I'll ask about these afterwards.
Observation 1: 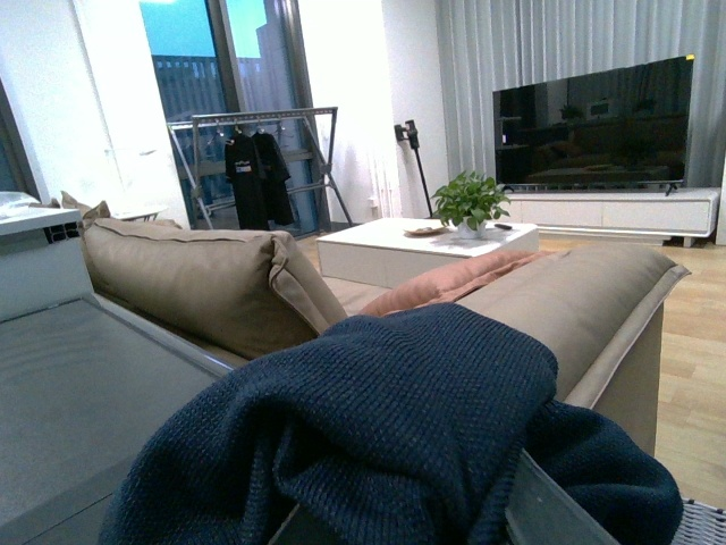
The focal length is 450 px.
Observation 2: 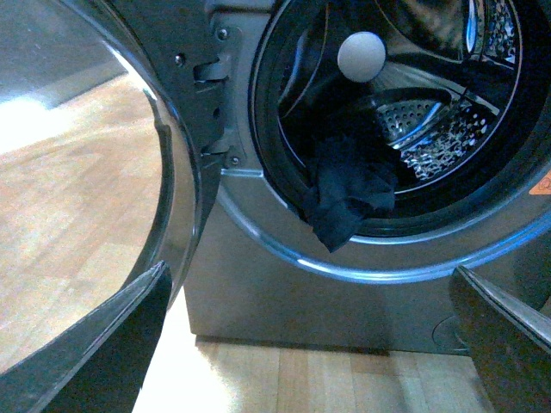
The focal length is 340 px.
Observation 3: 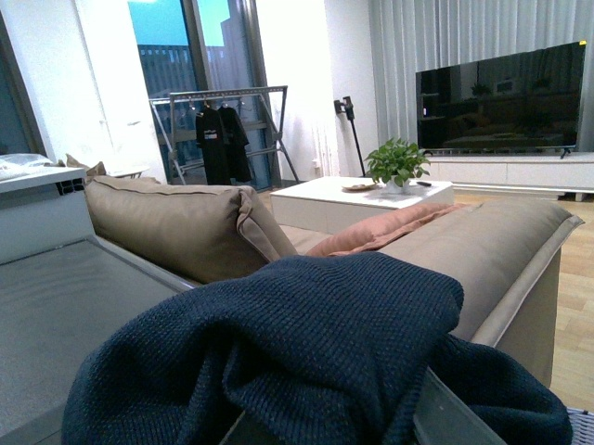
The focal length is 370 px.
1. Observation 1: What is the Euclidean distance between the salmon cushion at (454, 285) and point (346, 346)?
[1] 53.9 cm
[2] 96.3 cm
2
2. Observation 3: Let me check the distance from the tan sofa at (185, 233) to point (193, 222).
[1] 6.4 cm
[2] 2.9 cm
2
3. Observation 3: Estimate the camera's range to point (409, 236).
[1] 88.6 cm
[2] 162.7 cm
1
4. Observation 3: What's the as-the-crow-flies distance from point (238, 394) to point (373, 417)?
2.3 cm.
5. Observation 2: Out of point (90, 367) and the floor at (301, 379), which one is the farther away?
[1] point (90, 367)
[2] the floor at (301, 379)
2
